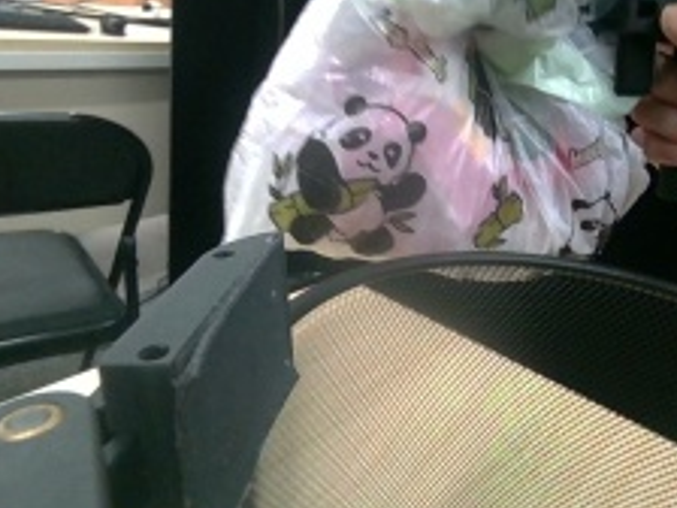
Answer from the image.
[request] How do point (542, 173) and point (200, 43) compare, which is closer to the camera?
[reply] Point (542, 173).
[request] Please report the distance between the lens and point (518, 43). Roughly is fine.
[reply] 26 cm.
[request] depth from camera for point (333, 170)
Roughly is fine.
[reply] 26 cm.
